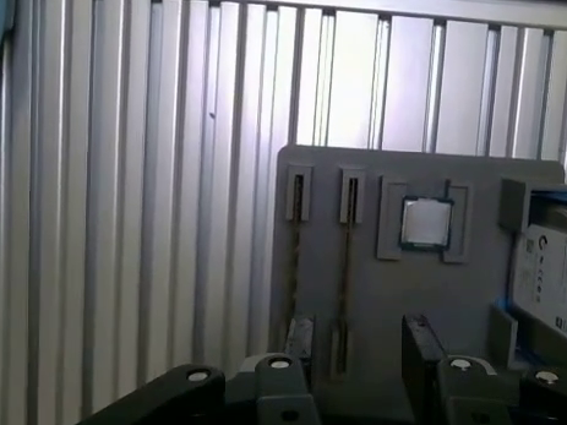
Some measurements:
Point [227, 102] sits 13.5 in from the camera.
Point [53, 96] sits 13.7 in from the camera.
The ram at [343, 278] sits 13.5 in from the camera.
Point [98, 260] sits 14.3 in from the camera.
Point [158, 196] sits 13.9 in from the camera.
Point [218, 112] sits 13.5 in from the camera.
